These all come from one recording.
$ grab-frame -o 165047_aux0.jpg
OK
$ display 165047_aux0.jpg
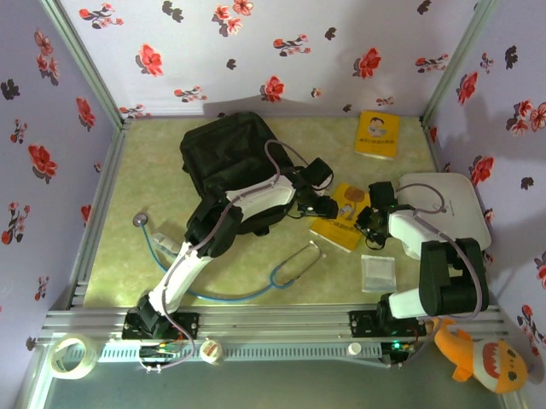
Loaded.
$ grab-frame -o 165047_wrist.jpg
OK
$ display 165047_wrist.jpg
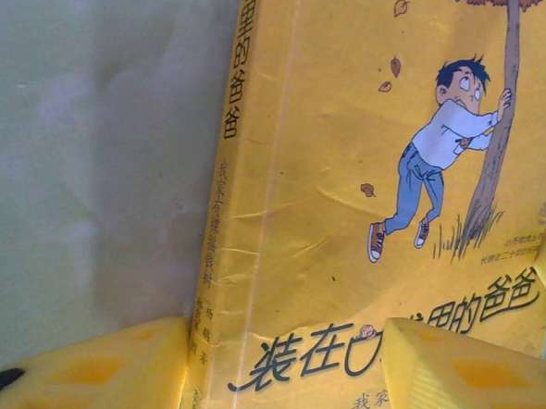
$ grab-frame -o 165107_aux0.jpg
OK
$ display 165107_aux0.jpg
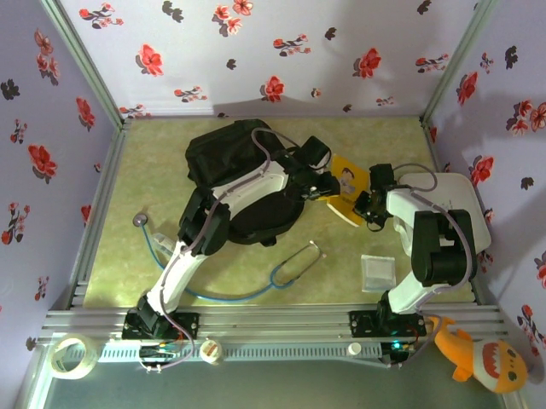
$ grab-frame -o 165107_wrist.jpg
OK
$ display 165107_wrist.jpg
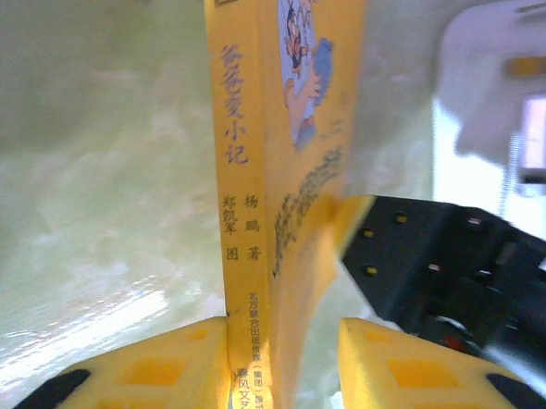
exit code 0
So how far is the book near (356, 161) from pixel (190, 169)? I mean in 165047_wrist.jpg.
Around 1.5 inches.
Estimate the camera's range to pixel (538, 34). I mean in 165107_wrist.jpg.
8.0 inches from the camera.
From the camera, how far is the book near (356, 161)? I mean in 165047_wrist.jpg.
Maybe 3.4 inches.
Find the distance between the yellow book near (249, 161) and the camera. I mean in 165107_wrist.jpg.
I'd say 3.0 inches.
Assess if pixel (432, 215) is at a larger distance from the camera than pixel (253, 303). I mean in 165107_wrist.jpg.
yes
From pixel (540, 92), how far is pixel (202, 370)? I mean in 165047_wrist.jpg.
5.0 inches or so.
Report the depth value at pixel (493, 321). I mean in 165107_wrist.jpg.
Depth: 5.1 inches.
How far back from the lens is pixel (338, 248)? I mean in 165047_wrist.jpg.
Roughly 3.6 inches.
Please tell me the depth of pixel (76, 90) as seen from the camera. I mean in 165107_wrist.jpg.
Maybe 5.2 inches.
